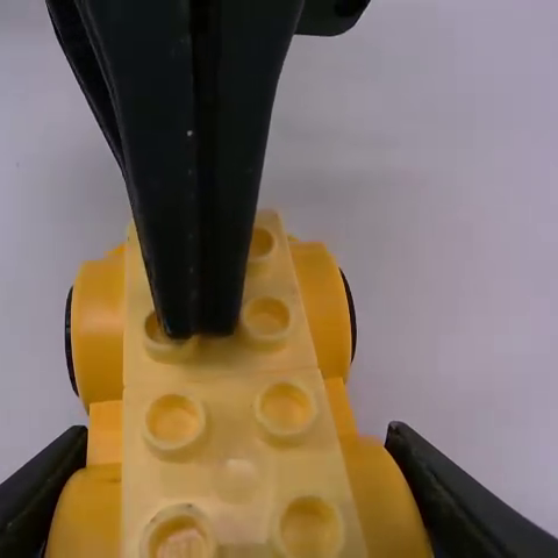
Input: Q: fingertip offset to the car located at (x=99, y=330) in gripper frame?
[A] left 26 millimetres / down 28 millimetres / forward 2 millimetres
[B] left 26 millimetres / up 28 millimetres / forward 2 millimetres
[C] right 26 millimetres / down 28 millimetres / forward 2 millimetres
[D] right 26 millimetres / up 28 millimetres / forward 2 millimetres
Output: B
